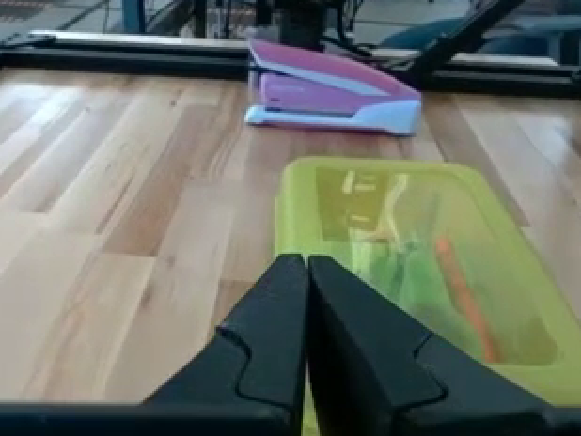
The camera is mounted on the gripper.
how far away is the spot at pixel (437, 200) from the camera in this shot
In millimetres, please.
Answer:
399 mm
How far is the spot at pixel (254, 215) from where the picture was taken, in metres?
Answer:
0.452 m
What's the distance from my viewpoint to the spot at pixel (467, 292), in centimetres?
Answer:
34.7 cm
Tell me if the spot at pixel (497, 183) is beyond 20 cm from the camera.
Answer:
Yes
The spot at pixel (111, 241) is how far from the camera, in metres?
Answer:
0.411 m
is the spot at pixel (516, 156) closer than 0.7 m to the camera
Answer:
Yes
